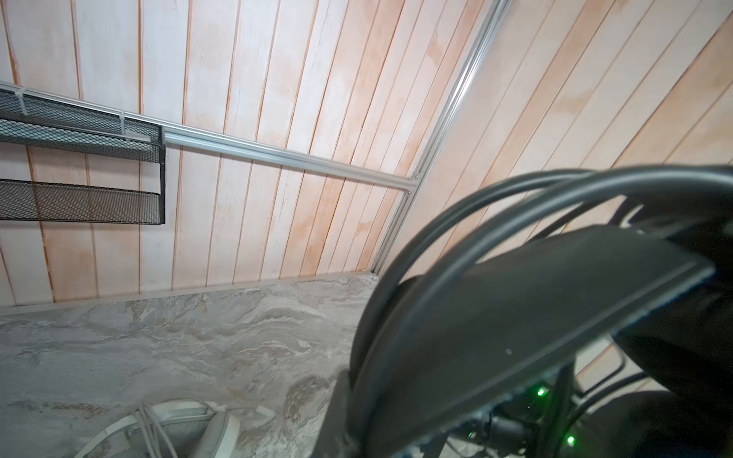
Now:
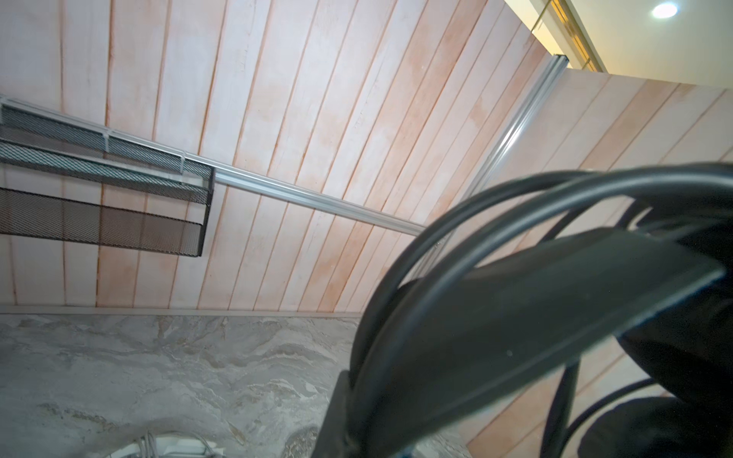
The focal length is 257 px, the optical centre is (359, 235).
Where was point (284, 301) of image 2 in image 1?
[264, 270]
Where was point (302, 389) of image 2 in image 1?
[296, 346]
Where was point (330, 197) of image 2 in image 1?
[296, 152]
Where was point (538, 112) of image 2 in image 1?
[493, 43]
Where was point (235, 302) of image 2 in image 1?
[212, 277]
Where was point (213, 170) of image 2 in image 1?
[161, 129]
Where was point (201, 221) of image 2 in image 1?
[157, 190]
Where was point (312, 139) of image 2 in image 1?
[267, 88]
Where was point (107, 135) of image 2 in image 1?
[20, 94]
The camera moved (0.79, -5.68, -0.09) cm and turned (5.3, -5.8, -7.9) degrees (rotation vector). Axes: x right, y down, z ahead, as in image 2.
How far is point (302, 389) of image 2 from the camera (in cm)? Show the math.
Match in image 1: (296, 346)
Lens distortion: small, but non-square pixels can throw off triangulation
Estimated depth ~ 63.9 cm
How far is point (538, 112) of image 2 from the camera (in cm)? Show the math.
Match in image 1: (493, 43)
Lens distortion: small, but non-square pixels can throw off triangulation
Estimated depth ~ 76.2 cm
